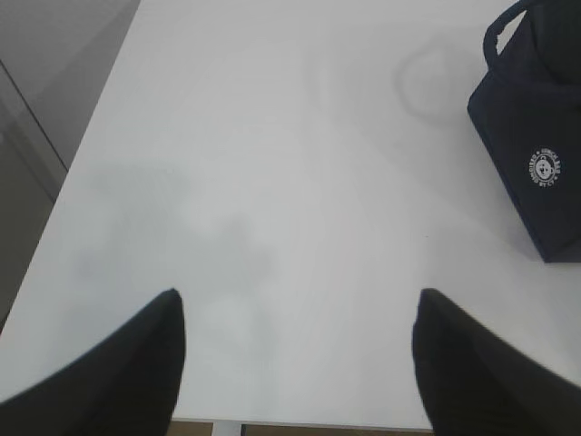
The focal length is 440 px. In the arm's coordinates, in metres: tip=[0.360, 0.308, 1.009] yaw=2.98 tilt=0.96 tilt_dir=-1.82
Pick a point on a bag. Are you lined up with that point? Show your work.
Bag: pixel (536, 153)
Spot straight below the gripper: (257, 430)
Offset right in the picture: about 0.198 m
Offset up in the picture: about 0.187 m
Picture right, in the arm's axes = (cos(yaw), sin(yaw)) = (cos(2.98), sin(2.98)) = (-0.987, 0.161)
Picture up, in the arm's axes = (-sin(yaw), cos(yaw)) = (-0.161, -0.987)
Move = offset right * picture right + offset up * picture up = 0.198 * (-0.987, 0.161) + 0.187 * (-0.161, -0.987) = (-0.226, -0.153) m
Goal = tip + move = (0.360, 0.308) + (-0.226, -0.153) = (0.134, 0.155) m
Distance to move = sqrt((-0.226)^2 + (-0.153)^2) = 0.273 m
Lined up (within 0.02 m)? 0.273 >= 0.02, so no
